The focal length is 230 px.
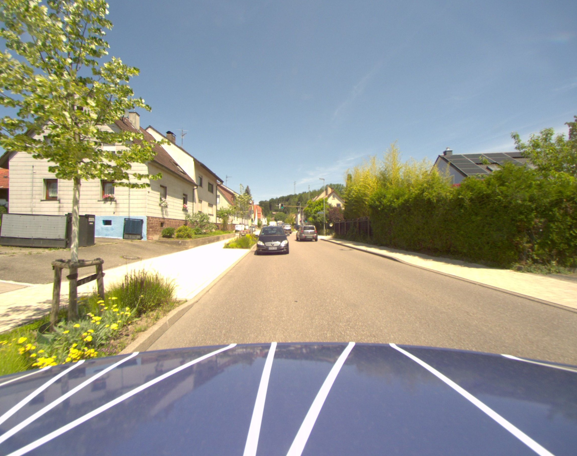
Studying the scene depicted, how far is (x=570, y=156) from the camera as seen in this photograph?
8.76 m

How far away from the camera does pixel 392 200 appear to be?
13.2 meters

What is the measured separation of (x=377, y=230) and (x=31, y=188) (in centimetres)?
2243

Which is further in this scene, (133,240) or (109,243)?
(133,240)

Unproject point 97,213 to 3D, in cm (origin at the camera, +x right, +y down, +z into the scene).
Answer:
(-1219, -94, 1392)

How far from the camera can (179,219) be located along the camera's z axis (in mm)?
18997

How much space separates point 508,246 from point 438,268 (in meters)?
1.98

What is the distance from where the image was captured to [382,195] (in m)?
14.6

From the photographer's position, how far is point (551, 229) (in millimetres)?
6481

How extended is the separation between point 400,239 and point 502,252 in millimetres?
5435

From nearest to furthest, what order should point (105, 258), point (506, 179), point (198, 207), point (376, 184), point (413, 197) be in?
point (506, 179) → point (105, 258) → point (413, 197) → point (376, 184) → point (198, 207)

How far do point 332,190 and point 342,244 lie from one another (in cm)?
4432

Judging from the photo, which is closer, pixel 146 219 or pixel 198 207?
pixel 146 219

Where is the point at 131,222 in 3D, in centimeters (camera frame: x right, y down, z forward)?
(-993, -33, 1388)

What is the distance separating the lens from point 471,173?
66.2ft

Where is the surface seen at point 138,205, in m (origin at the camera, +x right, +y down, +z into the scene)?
(-9.57, -1.40, 14.05)

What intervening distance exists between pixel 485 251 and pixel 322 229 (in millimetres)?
27258

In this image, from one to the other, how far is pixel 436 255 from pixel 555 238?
3.90 m

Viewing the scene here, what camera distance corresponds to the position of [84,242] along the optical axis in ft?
31.4

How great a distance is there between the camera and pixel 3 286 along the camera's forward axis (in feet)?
16.7

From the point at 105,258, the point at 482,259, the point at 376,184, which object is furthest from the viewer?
the point at 376,184

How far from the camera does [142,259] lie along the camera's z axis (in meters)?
9.99
